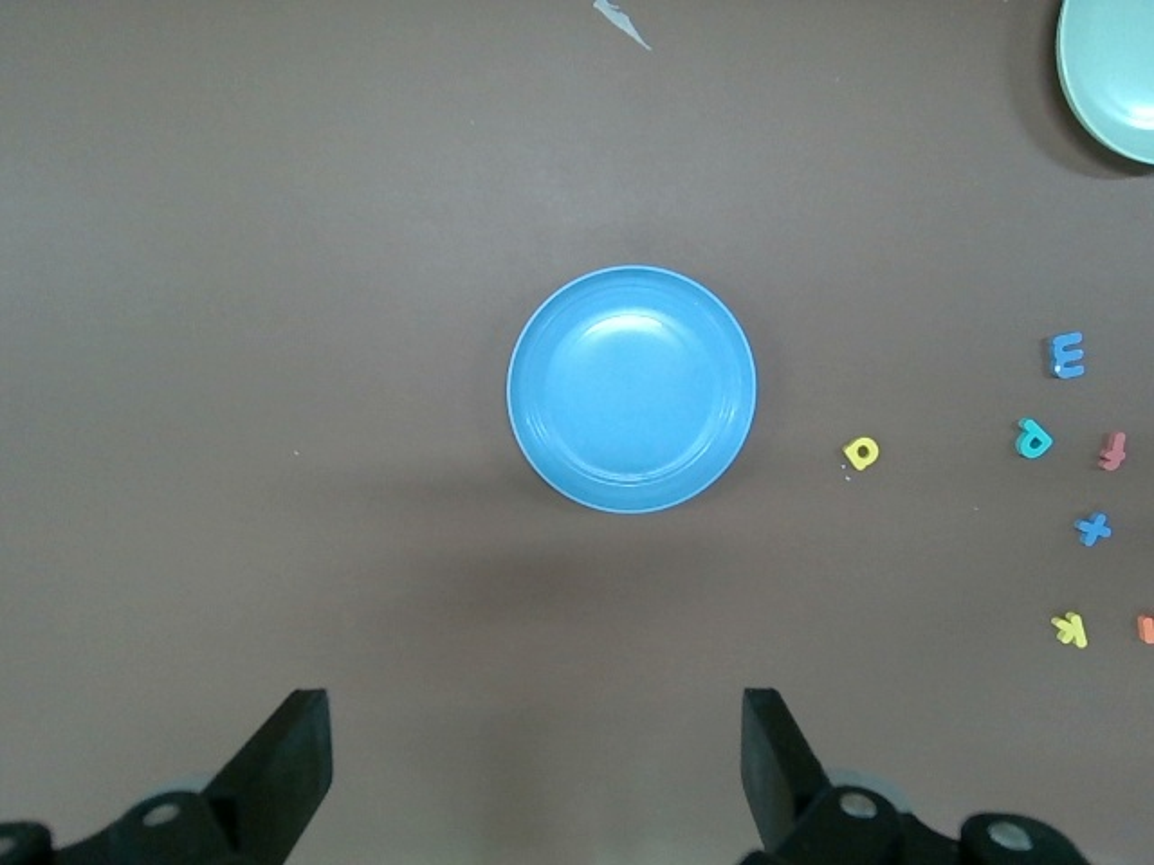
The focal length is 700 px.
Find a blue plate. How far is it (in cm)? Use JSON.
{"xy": [631, 395], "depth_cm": 57.2}
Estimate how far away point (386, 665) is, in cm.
61.7
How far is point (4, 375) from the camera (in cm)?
56.6
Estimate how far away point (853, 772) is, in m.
0.64
